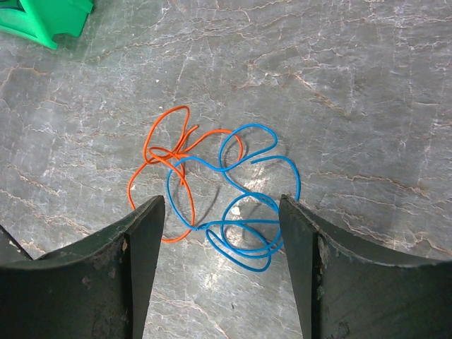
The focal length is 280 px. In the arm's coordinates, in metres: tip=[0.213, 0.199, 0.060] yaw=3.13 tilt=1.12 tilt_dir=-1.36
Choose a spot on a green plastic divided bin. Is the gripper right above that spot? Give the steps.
Green plastic divided bin: at (35, 20)
Going straight down, the gripper lands at: (251, 207)
Offset right in the picture ≈ -0.185 m
Offset up in the picture ≈ 0.176 m
Picture right, in the arm's axes = (cos(yaw), sin(yaw)) = (cos(3.13), sin(3.13)) = (-1.000, 0.012)
Picture up, in the arm's axes = (-sin(yaw), cos(yaw)) = (-0.012, -1.000)
Move = offset right · picture right + offset up · picture up = -0.185 · (-1.000, 0.012) + 0.176 · (-0.012, -1.000) = (0.183, -0.178) m
Target = tip + move = (0.213, 0.199) + (0.183, -0.178) = (0.396, 0.021) m
Distance to move = √(0.183² + (-0.178)²) = 0.255 m
Lined up (within 0.02 m)? 0.255 ≥ 0.02, so no
